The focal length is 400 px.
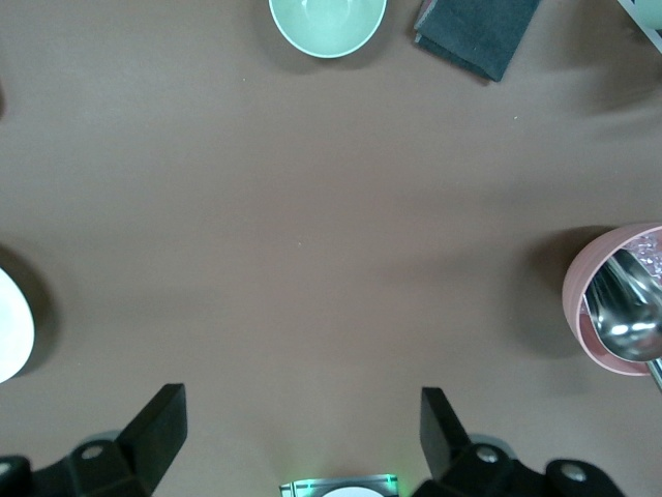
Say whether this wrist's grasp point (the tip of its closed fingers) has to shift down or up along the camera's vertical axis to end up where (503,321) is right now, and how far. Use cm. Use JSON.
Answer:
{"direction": "down", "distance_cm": 4.5}

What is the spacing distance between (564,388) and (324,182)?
0.496m

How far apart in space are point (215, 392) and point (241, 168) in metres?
0.343

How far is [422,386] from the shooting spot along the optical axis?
61.6 cm

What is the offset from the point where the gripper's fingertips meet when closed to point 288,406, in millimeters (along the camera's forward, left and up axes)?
(457, 60, -183)

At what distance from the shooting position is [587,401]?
63.3 cm

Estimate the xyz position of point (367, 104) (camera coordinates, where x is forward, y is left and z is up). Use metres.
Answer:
(0.489, -0.042, 0.179)

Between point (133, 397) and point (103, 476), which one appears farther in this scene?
point (133, 397)

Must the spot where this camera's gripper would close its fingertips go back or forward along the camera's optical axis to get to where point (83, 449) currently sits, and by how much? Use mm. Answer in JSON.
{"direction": "back", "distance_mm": 59}

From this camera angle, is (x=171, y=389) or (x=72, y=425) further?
(x=72, y=425)

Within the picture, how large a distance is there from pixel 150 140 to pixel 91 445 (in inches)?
18.09

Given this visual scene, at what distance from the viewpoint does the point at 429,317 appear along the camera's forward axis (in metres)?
0.580

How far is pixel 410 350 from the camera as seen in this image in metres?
0.596

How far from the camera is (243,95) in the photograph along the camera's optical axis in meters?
0.481

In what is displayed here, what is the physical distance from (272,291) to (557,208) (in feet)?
1.323

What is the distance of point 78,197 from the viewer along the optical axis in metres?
0.512

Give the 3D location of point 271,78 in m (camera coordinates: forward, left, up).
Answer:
(0.476, 0.074, 0.205)

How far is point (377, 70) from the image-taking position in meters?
0.477

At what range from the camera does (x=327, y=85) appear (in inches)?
18.92

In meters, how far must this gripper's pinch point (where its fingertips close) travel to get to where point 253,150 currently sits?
0.395

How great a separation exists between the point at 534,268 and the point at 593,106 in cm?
22.0

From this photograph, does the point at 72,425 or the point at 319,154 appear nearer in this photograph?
the point at 319,154

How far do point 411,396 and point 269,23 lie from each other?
0.550 m

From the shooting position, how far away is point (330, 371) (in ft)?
1.978

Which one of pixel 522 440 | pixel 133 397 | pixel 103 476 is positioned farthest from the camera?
pixel 522 440

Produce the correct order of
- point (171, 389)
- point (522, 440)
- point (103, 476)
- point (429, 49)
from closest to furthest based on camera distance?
point (103, 476) → point (171, 389) → point (429, 49) → point (522, 440)

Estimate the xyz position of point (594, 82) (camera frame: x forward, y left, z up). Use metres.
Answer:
(0.488, -0.321, 0.207)
